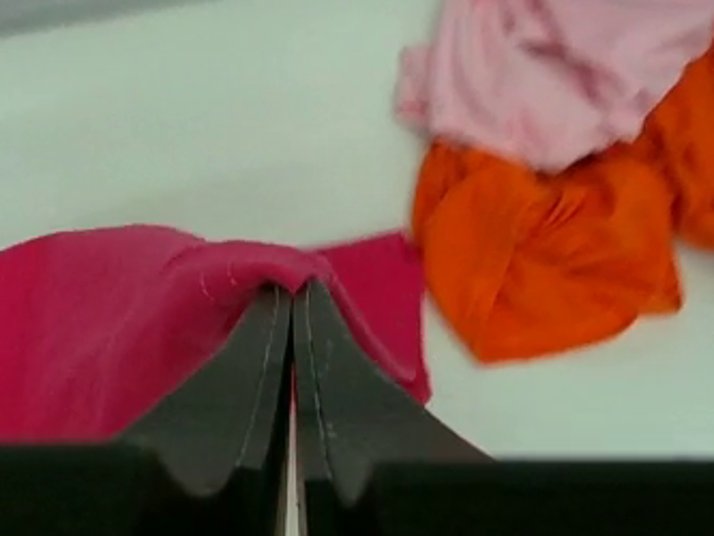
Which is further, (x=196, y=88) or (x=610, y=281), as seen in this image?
(x=196, y=88)

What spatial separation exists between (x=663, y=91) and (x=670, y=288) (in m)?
0.126

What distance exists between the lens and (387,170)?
59.9 centimetres

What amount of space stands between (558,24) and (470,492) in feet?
1.896

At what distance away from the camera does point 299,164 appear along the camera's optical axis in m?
0.603

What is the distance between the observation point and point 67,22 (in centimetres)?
65.4

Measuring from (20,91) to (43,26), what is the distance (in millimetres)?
63

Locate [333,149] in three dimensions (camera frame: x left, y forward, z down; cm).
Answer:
(1.8, 60.7, -8.7)

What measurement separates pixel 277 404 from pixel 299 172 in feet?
1.691

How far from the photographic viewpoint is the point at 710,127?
1.852ft

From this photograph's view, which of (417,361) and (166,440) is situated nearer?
(166,440)

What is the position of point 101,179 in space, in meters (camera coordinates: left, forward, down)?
(0.187, 0.599, -0.065)

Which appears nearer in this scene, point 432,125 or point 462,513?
point 462,513

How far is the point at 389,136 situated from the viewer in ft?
2.004

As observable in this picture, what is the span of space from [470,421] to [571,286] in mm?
106

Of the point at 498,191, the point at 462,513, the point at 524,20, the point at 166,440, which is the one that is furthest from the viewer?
the point at 524,20

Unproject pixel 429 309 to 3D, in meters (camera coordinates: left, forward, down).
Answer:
(-0.047, 0.556, 0.026)

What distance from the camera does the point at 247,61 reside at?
0.638 m

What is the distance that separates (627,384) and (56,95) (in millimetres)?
460

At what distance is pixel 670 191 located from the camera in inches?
21.72

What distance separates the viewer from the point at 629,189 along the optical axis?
0.533 m

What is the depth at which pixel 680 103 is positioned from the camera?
56.2 centimetres

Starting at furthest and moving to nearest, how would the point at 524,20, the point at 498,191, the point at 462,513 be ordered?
the point at 524,20, the point at 498,191, the point at 462,513
